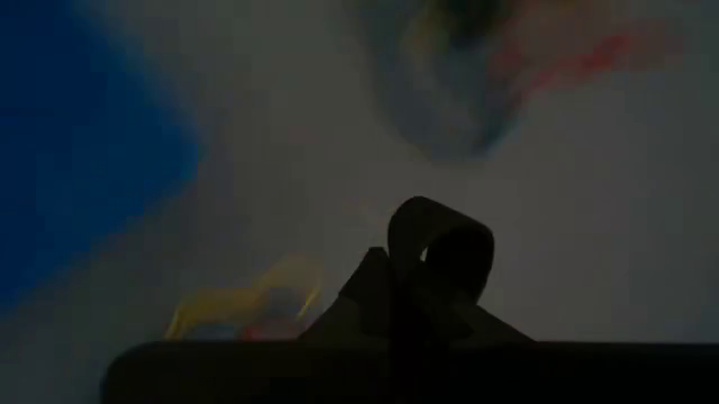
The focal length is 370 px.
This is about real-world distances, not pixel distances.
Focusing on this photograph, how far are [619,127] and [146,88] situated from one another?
0.332 meters

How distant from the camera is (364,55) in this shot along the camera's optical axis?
0.747ft

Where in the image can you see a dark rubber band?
(442, 238)

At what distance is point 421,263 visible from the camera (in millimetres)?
95

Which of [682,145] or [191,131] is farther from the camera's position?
[682,145]

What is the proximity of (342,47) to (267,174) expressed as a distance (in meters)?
0.091

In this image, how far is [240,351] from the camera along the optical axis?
0.036 meters

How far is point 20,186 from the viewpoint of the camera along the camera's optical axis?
182 millimetres

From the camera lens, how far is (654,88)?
291 millimetres

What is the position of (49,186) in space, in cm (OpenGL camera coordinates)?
(-16.1, 1.0, -18.6)

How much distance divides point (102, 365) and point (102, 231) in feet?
0.239

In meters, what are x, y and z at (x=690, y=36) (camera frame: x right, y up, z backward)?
(0.273, 0.140, -0.299)

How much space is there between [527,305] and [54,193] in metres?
0.304

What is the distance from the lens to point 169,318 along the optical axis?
0.203m

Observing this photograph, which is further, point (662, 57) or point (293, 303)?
point (662, 57)

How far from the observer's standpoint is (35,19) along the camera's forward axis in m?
0.183

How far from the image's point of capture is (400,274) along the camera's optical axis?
0.089 metres

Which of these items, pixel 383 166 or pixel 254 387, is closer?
pixel 254 387
